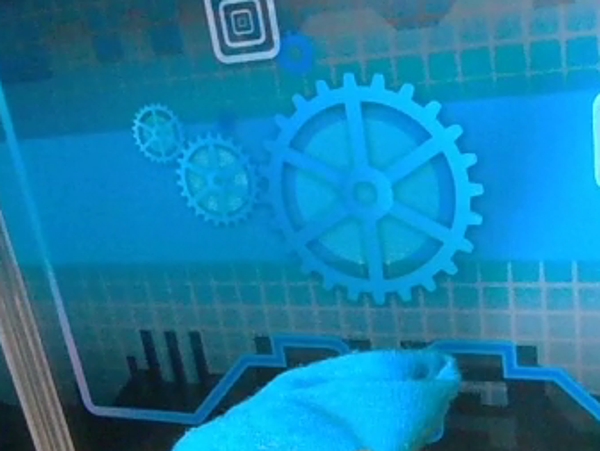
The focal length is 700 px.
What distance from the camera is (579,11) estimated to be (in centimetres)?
67.8

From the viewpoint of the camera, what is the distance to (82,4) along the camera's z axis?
0.931 meters

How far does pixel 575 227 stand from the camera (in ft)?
2.446

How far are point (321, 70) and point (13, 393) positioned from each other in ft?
2.421

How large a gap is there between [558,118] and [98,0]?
58.9 cm

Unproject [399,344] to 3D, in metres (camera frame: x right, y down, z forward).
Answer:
(0.129, 0.154, 0.892)

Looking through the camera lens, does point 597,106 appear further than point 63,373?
No

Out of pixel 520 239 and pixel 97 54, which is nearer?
pixel 520 239

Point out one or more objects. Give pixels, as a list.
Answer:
- t-shirt (349, 412)

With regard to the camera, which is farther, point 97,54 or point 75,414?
point 75,414

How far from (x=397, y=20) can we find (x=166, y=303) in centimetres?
52.7

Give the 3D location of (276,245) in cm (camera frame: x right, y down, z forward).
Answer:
(-2.8, 2.6, 92.4)

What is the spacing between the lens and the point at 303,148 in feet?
2.831

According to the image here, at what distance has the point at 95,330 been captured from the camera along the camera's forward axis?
1.110 meters

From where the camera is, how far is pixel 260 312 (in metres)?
0.970

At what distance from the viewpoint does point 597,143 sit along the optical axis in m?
0.709

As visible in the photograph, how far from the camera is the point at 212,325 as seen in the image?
3.319 ft

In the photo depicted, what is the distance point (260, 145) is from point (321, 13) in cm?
18.2
